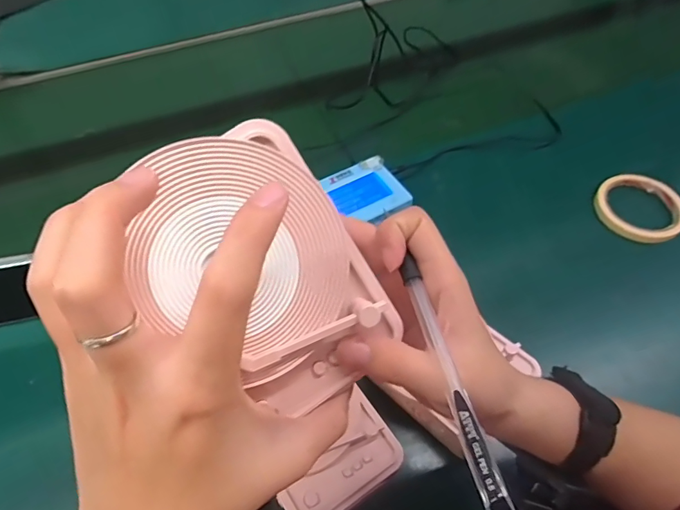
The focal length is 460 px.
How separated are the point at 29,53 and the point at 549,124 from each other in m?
0.82

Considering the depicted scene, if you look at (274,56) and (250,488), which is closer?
(250,488)

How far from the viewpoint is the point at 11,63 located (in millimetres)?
740

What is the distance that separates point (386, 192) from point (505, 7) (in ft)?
2.19

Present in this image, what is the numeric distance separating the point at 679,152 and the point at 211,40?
1.07 metres

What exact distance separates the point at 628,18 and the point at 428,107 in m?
0.63

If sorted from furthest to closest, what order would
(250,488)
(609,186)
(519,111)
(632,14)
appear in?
1. (632,14)
2. (519,111)
3. (609,186)
4. (250,488)

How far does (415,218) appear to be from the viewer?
0.23 m

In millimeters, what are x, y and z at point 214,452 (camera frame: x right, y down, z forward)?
(-45, 71, 160)

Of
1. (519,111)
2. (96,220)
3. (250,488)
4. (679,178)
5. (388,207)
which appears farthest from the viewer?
(679,178)

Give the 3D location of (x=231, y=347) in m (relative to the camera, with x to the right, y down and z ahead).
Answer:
(-0.035, 0.030, 0.147)

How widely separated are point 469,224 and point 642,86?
0.57 m

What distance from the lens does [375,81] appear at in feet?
2.26

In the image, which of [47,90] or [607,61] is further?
[607,61]

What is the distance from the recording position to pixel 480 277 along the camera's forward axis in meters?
1.03

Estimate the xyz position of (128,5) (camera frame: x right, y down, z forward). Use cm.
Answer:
(-39.2, -45.9, 87.1)

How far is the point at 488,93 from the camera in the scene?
653mm

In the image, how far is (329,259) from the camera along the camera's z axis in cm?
19.7

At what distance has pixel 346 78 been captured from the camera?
28.23 inches

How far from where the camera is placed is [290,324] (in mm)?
197

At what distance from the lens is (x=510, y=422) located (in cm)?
23.3

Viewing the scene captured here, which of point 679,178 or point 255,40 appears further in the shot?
point 679,178

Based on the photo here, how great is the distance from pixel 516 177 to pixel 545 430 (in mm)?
710
